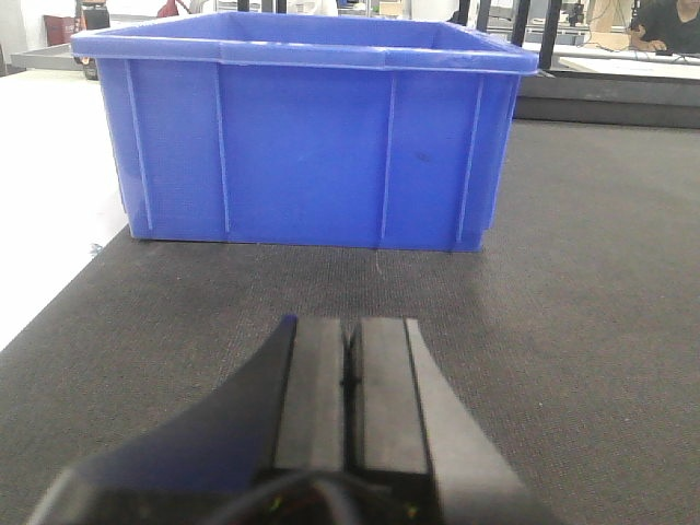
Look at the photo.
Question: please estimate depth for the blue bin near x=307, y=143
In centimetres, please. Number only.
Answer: 43.7

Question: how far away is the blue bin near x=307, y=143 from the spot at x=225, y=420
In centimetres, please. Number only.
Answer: 37.4

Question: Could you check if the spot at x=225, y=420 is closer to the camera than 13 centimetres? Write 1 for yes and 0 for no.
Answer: 1

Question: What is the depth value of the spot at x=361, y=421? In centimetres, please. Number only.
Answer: 9.2

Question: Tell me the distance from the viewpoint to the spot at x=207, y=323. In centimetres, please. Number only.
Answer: 36.6

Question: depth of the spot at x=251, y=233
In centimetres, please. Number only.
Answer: 47.5

